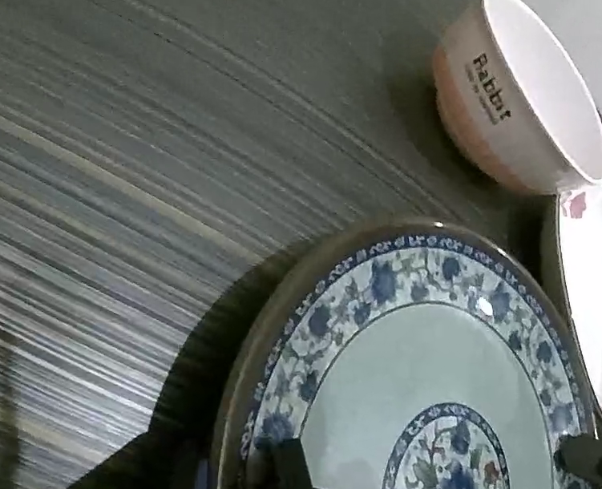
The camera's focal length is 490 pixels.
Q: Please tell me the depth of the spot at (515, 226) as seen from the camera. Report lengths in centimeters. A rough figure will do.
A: 28 centimeters.
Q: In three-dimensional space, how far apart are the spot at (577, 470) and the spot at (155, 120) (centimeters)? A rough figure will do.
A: 24 centimeters.
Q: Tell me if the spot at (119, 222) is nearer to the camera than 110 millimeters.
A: No.
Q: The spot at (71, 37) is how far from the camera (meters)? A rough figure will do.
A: 0.16 meters.
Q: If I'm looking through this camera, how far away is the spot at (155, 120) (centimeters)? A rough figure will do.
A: 17 centimeters.
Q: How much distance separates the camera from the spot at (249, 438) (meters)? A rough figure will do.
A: 0.12 meters.
